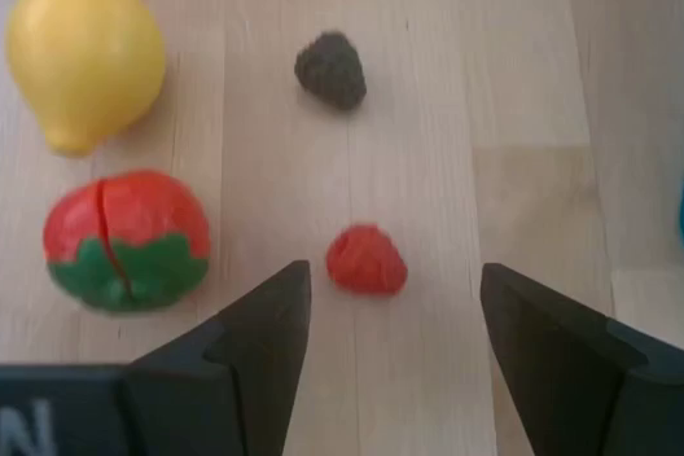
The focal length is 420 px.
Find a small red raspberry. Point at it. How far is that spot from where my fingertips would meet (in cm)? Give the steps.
Where the fingertips would meet: at (395, 293), depth ~ 10.9 cm
Small red raspberry: at (365, 266), depth ~ 13.5 cm
Forward = object depth - fingertip depth = 13.5 - 10.9 = 2.6 cm
Right of the fingertips ~ -0.7 cm
Down from the fingertips ~ -0.4 cm
Distance = sqrt(forward**2 + right**2 + down**2) = sqrt(2.6**2 + (-0.7)**2 + (-0.4)**2) = 2.7 cm
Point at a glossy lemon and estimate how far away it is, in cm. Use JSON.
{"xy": [84, 42], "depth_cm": 12.0}
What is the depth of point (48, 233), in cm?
11.3
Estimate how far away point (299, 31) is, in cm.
16.9
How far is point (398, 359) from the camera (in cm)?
14.7
